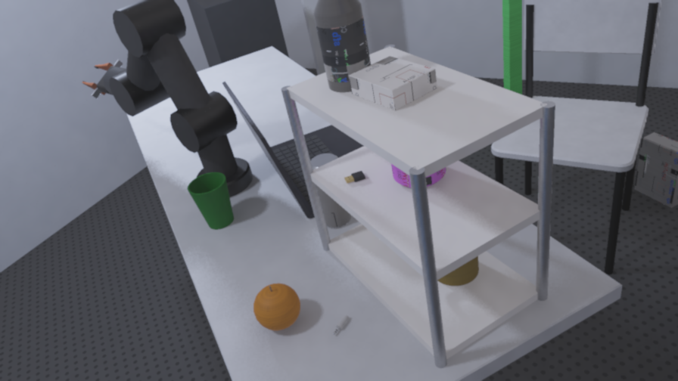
### Which is nearest the camera out of the cup at (213,200) and the USB stick at (355,177)?
USB stick

### need distance the box at (393,82) to the cup at (213,200)
Report lengths in cm.
48.7

### What is the depth value of the box at (393,82) (cm)?
67.0

### quick q: the spot at (511,60) under 100 cm from the cam? Reply YES or NO.
NO

### How far would I have to move to get from the spot at (325,2) to the USB stick at (355,177) in a straight line (cm)?
25.8

### Checking: how far is the spot at (601,348) from the spot at (438,327) (cm)?
125.6

### Is it the spot at (601,348) or the spot at (325,2) that's farther from the camera?
spot at (601,348)

